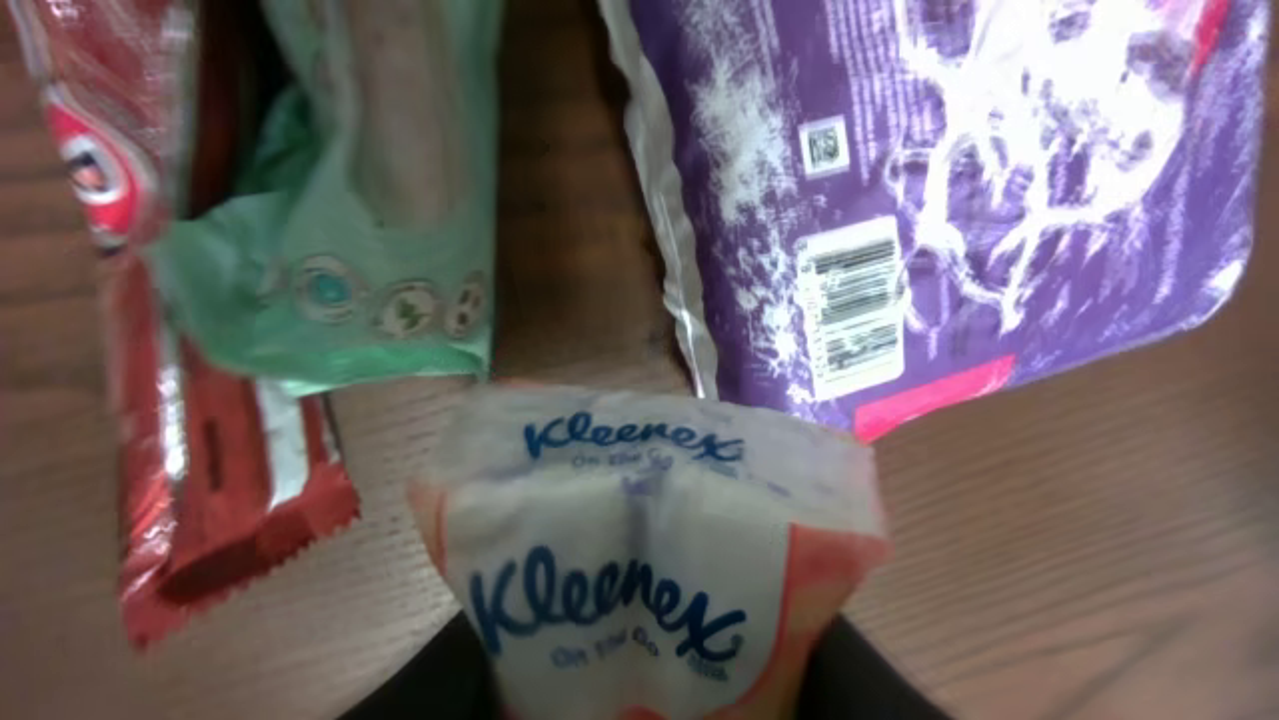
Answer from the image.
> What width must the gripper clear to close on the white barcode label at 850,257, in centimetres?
1.9
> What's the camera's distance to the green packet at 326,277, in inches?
4.4
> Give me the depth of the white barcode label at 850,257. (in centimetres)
11.6
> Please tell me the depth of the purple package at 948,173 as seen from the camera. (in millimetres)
112
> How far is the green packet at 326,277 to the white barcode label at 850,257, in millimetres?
92
